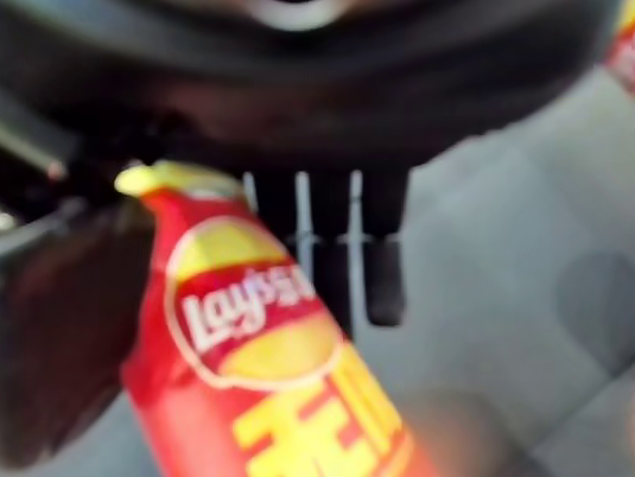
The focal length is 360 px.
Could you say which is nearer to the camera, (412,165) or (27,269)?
(27,269)

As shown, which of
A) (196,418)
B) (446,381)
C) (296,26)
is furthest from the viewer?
(446,381)

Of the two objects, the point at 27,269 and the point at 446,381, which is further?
the point at 446,381

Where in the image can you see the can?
(268, 385)

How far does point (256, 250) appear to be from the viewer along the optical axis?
0.273 ft

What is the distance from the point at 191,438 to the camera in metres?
0.065

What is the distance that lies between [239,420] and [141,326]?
27mm

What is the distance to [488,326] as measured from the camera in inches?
9.79

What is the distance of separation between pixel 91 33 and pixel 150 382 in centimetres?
6.0

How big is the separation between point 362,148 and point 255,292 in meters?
0.037

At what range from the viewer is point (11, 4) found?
42 mm

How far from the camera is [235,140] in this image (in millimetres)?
63

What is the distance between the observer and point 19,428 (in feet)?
0.207

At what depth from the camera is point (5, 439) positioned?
63mm

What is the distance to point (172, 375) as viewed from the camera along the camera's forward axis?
70 mm

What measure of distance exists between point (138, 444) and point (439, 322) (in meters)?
0.230

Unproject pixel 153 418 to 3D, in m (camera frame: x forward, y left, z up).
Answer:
(0.070, 0.032, -0.035)

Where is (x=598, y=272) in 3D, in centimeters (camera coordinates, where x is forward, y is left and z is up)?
(24.9, -20.0, -2.4)
